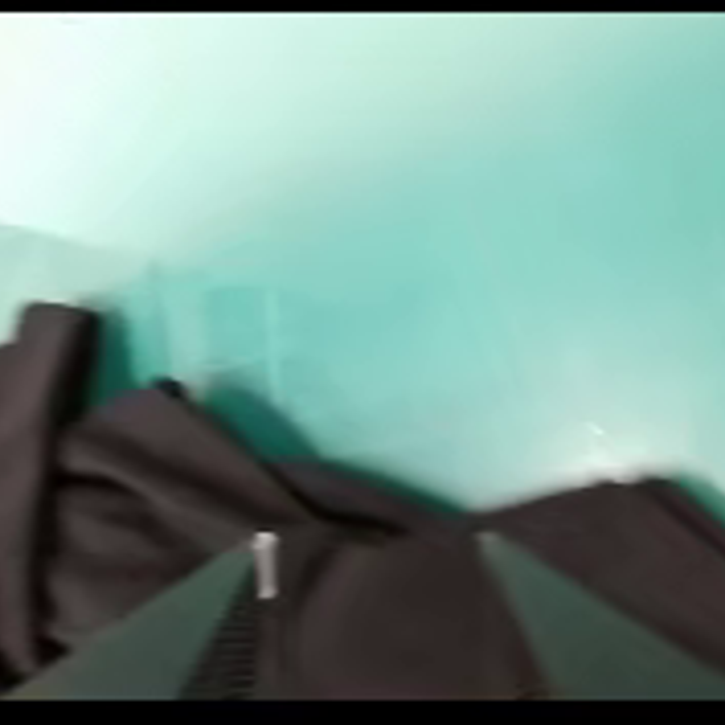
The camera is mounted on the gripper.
how far is it the surface at (321, 464) to the surface at (550, 604)
(Unit: metres) Leave out the unit. -> 0.233
The surface at (256, 591) is it farther from camera than the surface at (321, 464)? -> nope
What's the distance from my viewpoint to the surface at (550, 604)? (Unit: metres) Leave out the unit. -> 0.131
need distance the surface at (256, 591) to the surface at (370, 555)
(Unit: metres) Leave out the unit. -> 0.178
Depth of the surface at (677, 522) from the viewer? (Unit: metres) Leave out the unit. -> 0.282
Please compute the straight-line distance between the surface at (677, 522) and the surface at (423, 571). (Unit: metres) Leave out the unit. -> 0.086
For this image, determine the depth of the surface at (321, 501). (Unit: metres) Leave out the unit. -> 0.347
